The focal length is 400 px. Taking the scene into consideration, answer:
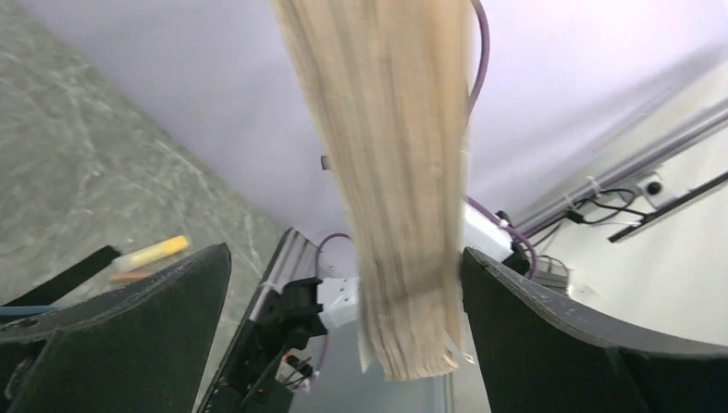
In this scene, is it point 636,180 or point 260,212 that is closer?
point 636,180

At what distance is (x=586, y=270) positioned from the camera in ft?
3.365

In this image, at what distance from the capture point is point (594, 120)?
73.4cm

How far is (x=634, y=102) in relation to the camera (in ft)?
2.335

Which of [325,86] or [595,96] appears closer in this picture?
[325,86]

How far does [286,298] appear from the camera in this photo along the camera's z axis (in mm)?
606

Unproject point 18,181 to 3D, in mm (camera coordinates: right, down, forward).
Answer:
(-457, -33, 519)

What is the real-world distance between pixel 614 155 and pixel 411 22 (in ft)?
2.697

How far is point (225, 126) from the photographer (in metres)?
0.780

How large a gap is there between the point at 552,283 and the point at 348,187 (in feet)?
2.993

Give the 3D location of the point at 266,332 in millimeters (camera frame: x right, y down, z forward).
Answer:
(-157, 204, 642)

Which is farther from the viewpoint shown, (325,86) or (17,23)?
(17,23)

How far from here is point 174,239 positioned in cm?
62.9

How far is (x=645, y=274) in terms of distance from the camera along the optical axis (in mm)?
1012

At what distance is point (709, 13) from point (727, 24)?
0.129 feet

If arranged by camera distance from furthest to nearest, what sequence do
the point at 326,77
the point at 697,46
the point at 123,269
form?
the point at 697,46 > the point at 123,269 > the point at 326,77

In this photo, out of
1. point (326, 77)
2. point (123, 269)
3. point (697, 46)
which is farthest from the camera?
point (697, 46)

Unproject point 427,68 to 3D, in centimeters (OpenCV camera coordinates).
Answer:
(1.6, -3.5, 10.2)

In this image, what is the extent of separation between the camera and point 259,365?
62.6 cm

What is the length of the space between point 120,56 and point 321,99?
0.806m

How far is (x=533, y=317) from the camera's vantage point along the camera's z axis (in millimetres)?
87

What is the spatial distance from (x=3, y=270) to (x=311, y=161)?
1.622 feet

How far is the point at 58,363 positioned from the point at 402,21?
97mm
